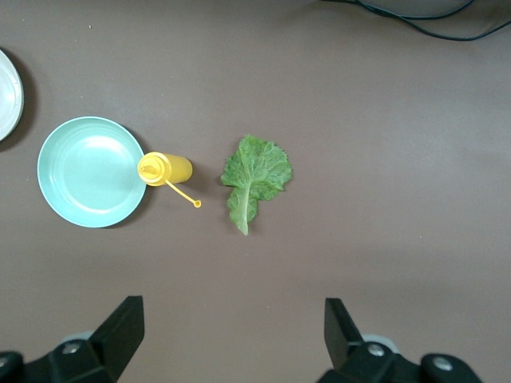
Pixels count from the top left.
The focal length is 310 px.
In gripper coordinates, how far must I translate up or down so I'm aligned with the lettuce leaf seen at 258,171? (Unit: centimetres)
Up: 5.3 cm.
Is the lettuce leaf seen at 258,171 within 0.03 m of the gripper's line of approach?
no
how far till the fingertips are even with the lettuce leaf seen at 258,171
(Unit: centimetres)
39.6 cm.
